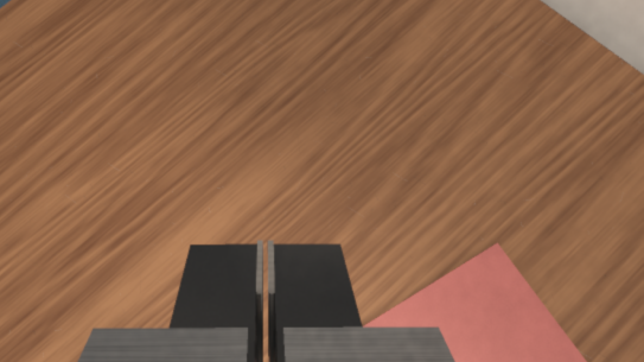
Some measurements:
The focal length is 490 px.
- forward gap from the gripper tips along the gripper's pointing direction to the surface at 571,64 (cm): 29.7
- the surface at 157,297 observed depth (cm): 36.9
- sideways offset of the surface at 157,297 from fingertips (cm): 8.0 to the left
- sideways move to the surface at 571,64 (cm): 23.9 to the right
